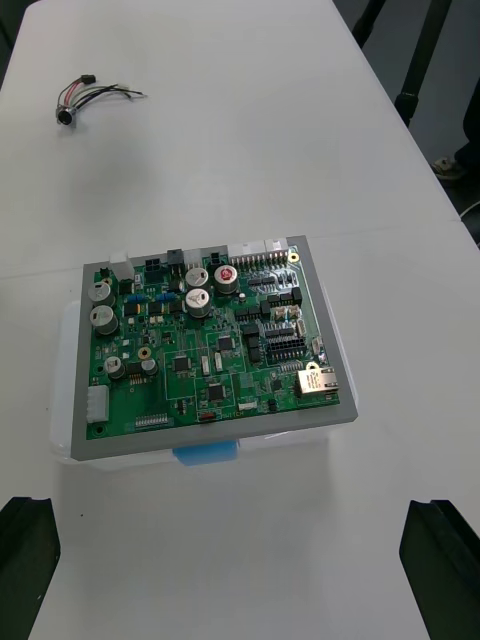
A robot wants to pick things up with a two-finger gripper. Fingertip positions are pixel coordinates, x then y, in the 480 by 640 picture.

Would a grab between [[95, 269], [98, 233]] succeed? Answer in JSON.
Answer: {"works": false, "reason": "misses"}

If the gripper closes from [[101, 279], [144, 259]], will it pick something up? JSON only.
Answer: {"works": true}

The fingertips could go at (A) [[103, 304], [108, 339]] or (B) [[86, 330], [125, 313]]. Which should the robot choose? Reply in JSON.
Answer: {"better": "B", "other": "blocked"}

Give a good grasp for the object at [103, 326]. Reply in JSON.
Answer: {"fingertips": [[77, 335], [134, 309]]}

